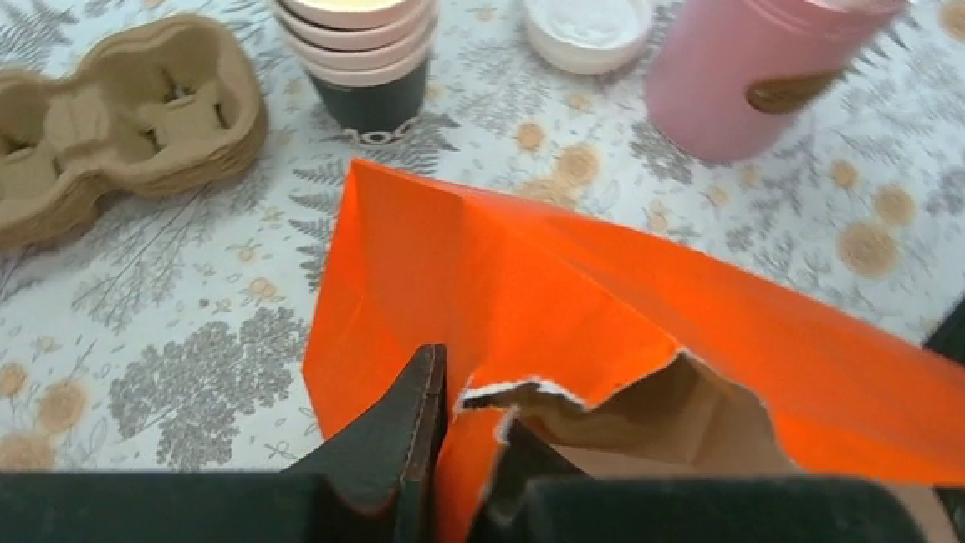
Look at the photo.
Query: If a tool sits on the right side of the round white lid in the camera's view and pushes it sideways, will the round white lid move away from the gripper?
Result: No
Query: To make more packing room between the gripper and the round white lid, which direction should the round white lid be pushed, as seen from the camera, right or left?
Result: Right
